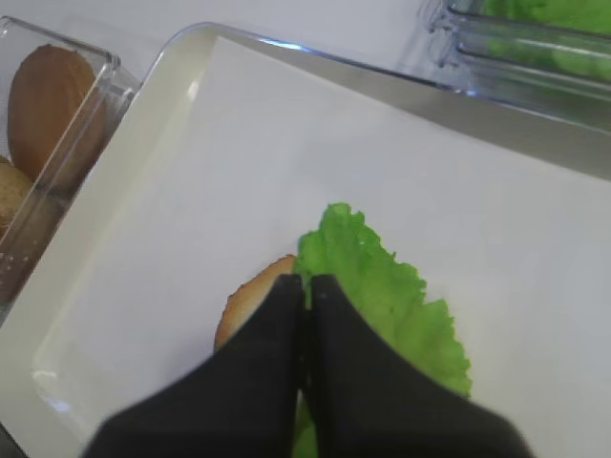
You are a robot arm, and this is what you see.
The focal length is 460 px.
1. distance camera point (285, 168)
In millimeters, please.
Approximately 249 mm
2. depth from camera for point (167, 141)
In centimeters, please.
Approximately 29.3 cm
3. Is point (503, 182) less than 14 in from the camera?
Yes
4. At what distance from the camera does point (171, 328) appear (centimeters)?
Approximately 25.1 cm
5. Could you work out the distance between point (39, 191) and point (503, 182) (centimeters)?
Approximately 24.5 cm
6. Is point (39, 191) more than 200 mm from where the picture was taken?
Yes
